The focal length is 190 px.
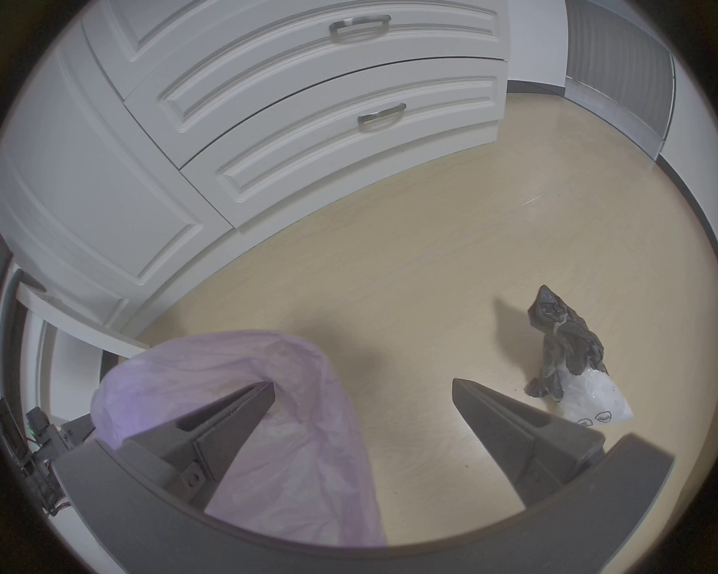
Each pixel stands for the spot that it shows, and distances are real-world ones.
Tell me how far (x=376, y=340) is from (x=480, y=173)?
47.6 cm

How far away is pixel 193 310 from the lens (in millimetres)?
444

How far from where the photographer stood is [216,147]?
24.9cm

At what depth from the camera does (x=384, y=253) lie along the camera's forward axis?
35.9cm

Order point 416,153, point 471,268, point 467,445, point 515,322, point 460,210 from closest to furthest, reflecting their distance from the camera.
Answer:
point 467,445 < point 515,322 < point 471,268 < point 460,210 < point 416,153

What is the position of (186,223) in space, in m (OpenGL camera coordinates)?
(-0.381, 0.143, -0.329)

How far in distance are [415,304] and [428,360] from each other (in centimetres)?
8.7

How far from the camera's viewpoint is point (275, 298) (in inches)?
14.94

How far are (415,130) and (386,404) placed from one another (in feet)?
1.79

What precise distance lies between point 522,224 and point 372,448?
0.48 metres

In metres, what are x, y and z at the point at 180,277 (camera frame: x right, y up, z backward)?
(-0.505, 0.030, -0.427)

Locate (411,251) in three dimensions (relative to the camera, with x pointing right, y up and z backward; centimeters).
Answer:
(9.7, 6.7, -34.7)

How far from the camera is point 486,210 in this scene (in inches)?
13.58

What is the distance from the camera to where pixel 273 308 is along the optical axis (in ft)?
1.21

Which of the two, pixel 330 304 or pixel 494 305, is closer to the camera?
pixel 494 305

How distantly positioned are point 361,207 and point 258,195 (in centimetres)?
23.2

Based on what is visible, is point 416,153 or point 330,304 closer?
point 330,304

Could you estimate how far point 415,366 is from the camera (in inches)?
10.19

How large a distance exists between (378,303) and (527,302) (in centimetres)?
24.6

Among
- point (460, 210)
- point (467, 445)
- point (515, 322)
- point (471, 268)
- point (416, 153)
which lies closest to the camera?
point (467, 445)

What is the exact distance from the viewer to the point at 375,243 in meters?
0.38

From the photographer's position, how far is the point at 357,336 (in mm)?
302
